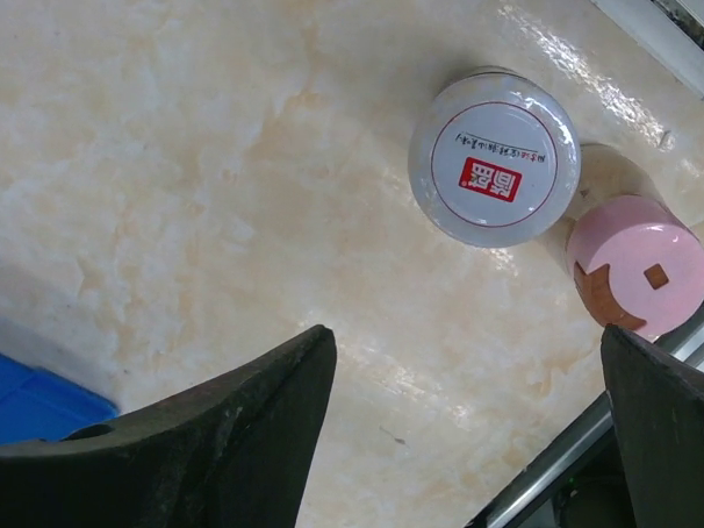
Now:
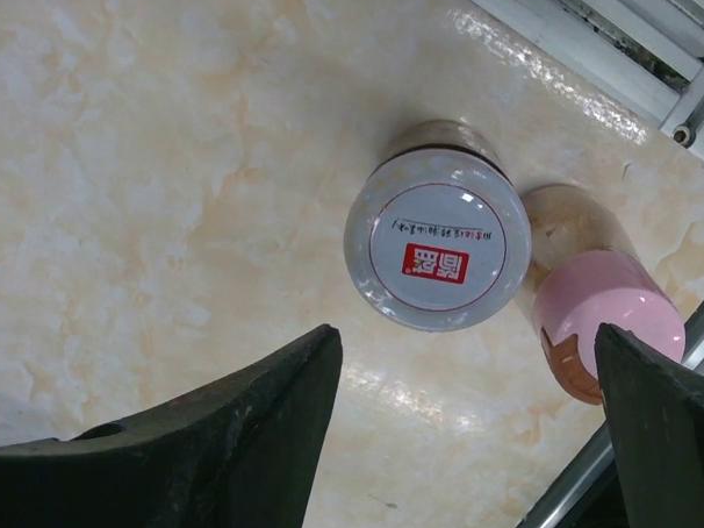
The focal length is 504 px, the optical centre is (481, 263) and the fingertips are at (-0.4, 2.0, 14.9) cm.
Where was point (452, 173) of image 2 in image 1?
[518, 95]
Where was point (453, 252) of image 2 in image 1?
[508, 171]
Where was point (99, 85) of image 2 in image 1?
out of view
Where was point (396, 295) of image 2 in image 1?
[449, 206]
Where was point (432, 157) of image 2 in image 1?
[502, 78]
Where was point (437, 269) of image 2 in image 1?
[491, 185]
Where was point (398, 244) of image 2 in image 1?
[458, 157]
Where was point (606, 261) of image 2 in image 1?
[640, 203]
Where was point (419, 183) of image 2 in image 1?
[487, 100]
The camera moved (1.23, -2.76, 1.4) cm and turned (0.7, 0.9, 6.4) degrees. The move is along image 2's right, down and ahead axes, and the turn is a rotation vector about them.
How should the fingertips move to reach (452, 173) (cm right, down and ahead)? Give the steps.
Same point in image 1: (518, 95)
Lens distortion: small
With the camera's turn undone = (518, 95) rotated by (-0.7, -0.9, -6.4) degrees = (491, 99)
Parallax in y = 99 - 173 = -74 px
Pixels from centre = 99 - 263 = -164 px
Depth = (focal length * move down - pixels from centre * move ahead) / parallax = (504 * (-2.76) - (-164) * 1.4) / (-74) = (-1391.04 - (-229.6)) / (-74) = -1161.44 / (-74) = 15.7 cm
Right of the camera = (x - centre x) * depth / focal length = (452 - 481) * 15.7 / 504 = -0.9 cm
Down from the camera = (y - centre y) * depth / focal length = (173 - 263) * 15.7 / 504 = -2.8 cm
From the fingertips = (right, down, depth) - fingertips = (-0.9, -2.8, 15.7) - (-0.4, 2.0, 14.9) = (-0.5, -4.8, 0.8) cm
Would the fingertips close on that exact spot? no
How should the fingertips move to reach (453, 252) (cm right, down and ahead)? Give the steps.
Same point in image 1: (508, 171)
Lens distortion: small
With the camera's turn undone = (508, 171) rotated by (-0.7, -0.9, -6.4) degrees = (490, 175)
Parallax in y = 175 - 252 = -77 px
Pixels from centre = 175 - 263 = -88 px
Depth = (focal length * move down - pixels from centre * move ahead) / parallax = (504 * (-2.76) - (-88) * 1.4) / (-77) = (-1391.04 - (-123.2)) / (-77) = -1267.84 / (-77) = 16.5 cm
Right of the camera = (x - centre x) * depth / focal length = (453 - 481) * 16.5 / 504 = -0.9 cm
Down from the camera = (y - centre y) * depth / focal length = (252 - 263) * 16.5 / 504 = -0.4 cm
From the fingertips = (right, down, depth) - fingertips = (-0.9, -0.4, 16.5) - (-0.4, 2.0, 14.9) = (-0.5, -2.4, 1.6) cm
Would the fingertips close on that exact spot? no
